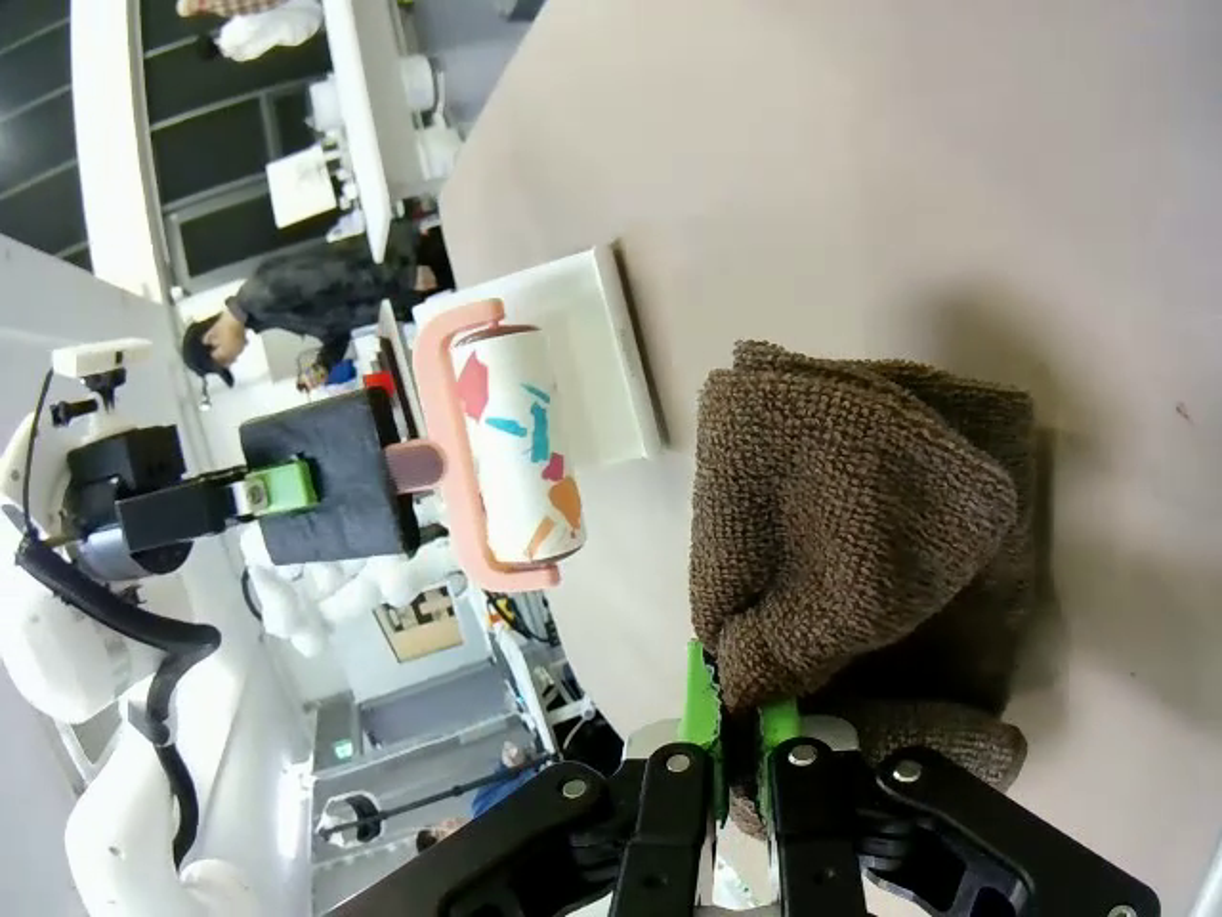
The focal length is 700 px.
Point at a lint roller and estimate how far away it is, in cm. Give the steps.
Pixel: (493, 457)
Edges: (455, 311), (503, 591)
Apparent size = sqrt((503 - 455)^2 + (591 - 311)^2) = 284 px
Physical size ≈ 12.7 cm
Depth = focal length * physical size / apparent size = 700 * 12.7 / 284 = 31.3 cm
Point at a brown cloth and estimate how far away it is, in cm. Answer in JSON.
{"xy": [863, 533], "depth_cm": 10.3}
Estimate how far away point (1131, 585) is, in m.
0.118
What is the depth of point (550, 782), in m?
0.095
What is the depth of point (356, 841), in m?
2.035
